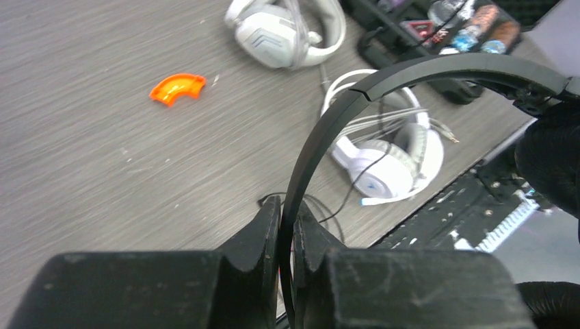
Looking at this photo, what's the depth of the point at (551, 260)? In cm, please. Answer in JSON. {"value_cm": 52.2}
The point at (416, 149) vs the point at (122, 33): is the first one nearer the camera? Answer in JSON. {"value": true}
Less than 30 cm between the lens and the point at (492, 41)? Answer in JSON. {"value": false}
